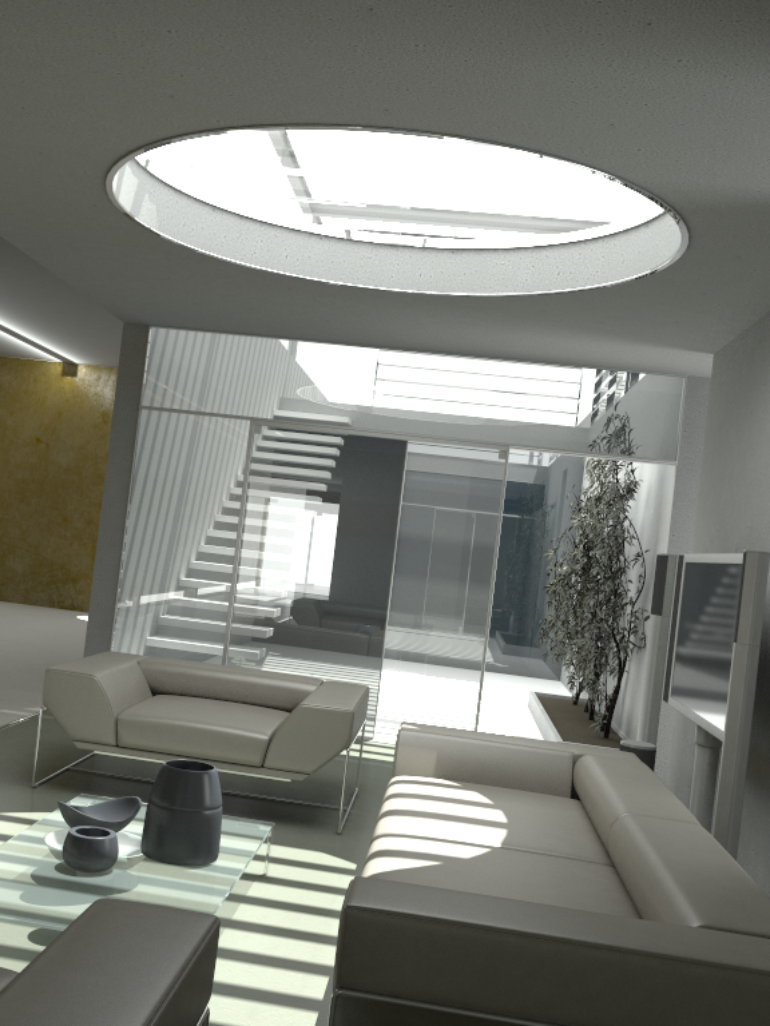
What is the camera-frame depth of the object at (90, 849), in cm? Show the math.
Edge pixels: (62, 849), (118, 849)
Actual span parallel to the image plane ≈ 17.8 cm
Span in the image = 118 - 62 = 56 px
Focal length ≈ 1190 px
Depth = focal length · actual span / span in the image = 1190 · 17.8 / 56 = 378.2 cm
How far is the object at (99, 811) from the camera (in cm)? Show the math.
Edge pixels: (62, 815), (141, 807)
Actual span parallel to the image plane ≈ 27.9 cm
Span in the image = √((141 - 62)² + (815 - 807)²) = 79 px
Depth = focal length · actual span / span in the image = 1190 · 27.9 / 79 = 420.3 cm
